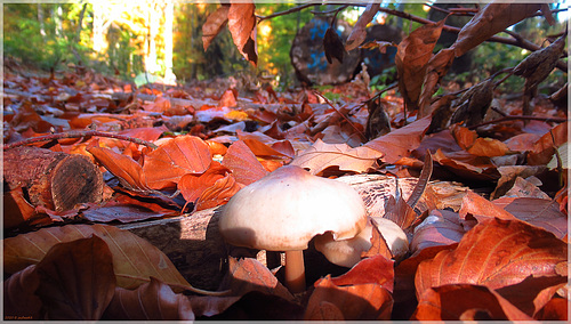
Question: Is the fallen log at column 214, row 253 small enough across to fit a 2.1 inches opening? True or false?
Answer: true

Question: Could you tell me how far apart the fallen log at column 214, row 253 and the thin twig at column 343, row 115 really are (inches)? Reply in plain English.
Answer: roughly 6.5 inches

Question: Actual length of the mushroom cap at column 291, row 211, please. [inches] Reply in plain English.
Answer: I'd put the mushroom cap at column 291, row 211 at 2.2 inches.

